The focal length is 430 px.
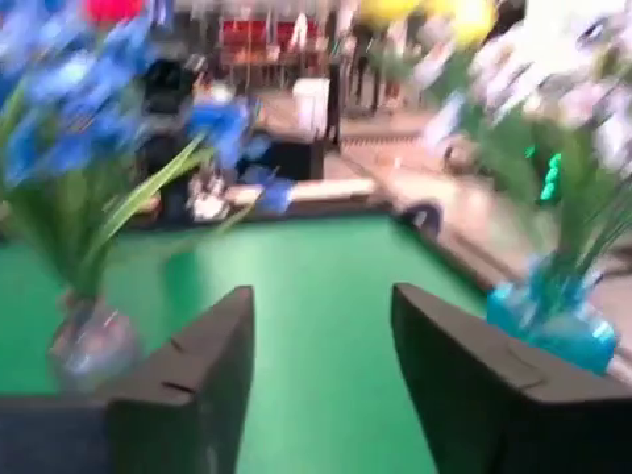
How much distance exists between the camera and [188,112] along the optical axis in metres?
0.482

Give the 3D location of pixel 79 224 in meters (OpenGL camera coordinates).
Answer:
(-0.129, 0.007, -0.221)

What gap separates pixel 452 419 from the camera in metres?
0.079

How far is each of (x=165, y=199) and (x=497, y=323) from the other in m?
0.550

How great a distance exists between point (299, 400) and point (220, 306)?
1.048 ft

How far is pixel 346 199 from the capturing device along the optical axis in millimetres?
830

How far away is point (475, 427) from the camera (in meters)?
0.072

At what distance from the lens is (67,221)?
21.6 cm

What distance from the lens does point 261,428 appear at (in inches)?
13.68

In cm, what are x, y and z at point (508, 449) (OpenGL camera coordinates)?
(2.8, -3.1, -6.4)

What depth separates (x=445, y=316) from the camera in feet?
0.286

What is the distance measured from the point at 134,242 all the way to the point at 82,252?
45.9cm

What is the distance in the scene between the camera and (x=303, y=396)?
383 mm

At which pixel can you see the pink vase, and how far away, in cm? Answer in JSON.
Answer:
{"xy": [92, 345], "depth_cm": 26.2}

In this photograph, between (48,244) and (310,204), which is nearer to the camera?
(48,244)

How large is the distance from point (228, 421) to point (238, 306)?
0.073 ft

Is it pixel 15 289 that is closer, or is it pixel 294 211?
pixel 15 289

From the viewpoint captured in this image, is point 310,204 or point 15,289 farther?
point 310,204
